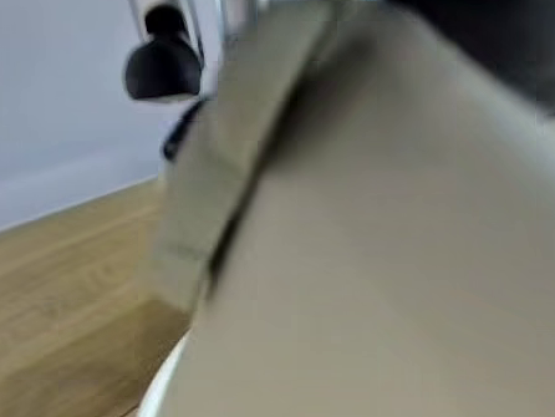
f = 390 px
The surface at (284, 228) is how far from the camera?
66 millimeters.
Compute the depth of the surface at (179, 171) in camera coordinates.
73 millimeters.
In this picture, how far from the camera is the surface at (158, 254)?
77 millimeters.
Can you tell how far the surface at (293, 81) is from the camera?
64 millimeters.
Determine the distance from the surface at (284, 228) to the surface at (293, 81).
24 millimeters.
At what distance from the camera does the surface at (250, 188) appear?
68 millimeters.
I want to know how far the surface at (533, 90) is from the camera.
65 millimeters.
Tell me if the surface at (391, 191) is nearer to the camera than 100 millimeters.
Yep.
